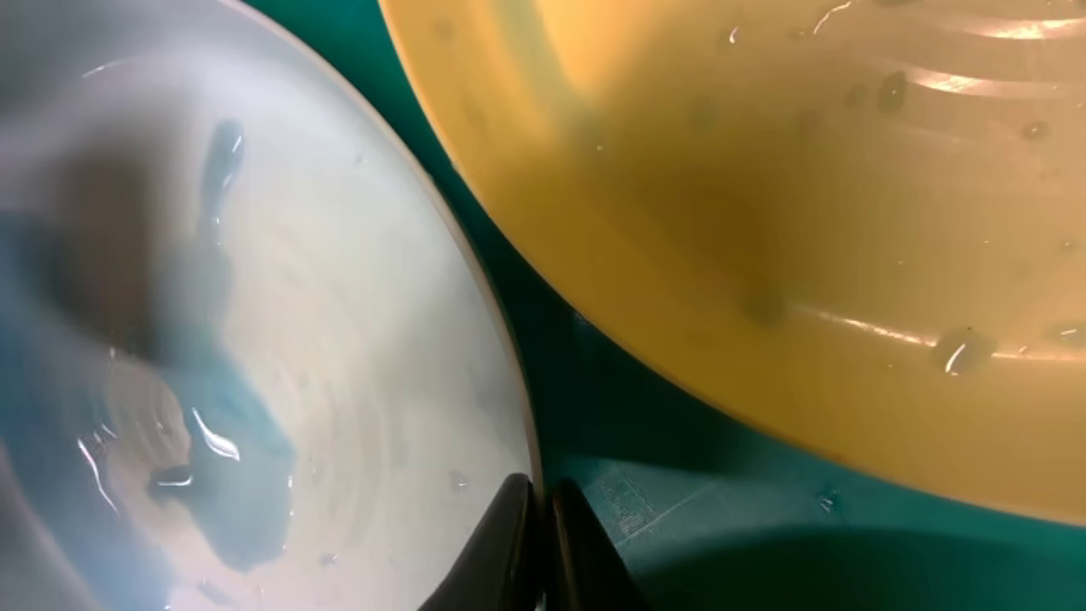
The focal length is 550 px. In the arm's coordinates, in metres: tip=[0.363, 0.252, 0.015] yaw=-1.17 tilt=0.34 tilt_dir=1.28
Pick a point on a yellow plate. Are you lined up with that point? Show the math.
Yellow plate: at (778, 175)
Going straight down, the gripper lands at: (558, 463)
Gap right in the picture: about 0.035 m
Gap up in the picture: about 0.056 m
Picture right, in the arm's axes = (cos(yaw), sin(yaw)) = (cos(-1.17), sin(-1.17)) = (0.390, -0.921)
Picture up, in the arm's axes = (-sin(yaw), cos(yaw)) = (0.921, 0.390)
Move = gap right * picture right + gap up * picture up = 0.035 * (0.390, -0.921) + 0.056 * (0.921, 0.390) = (0.065, -0.010) m
Goal = tip + move = (0.363, 0.252) + (0.065, -0.010) = (0.428, 0.242) m
Length of the move = sqrt(0.065^2 + (-0.010)^2) = 0.066 m
Lined up (within 0.02 m)? 0.066 >= 0.02, so no
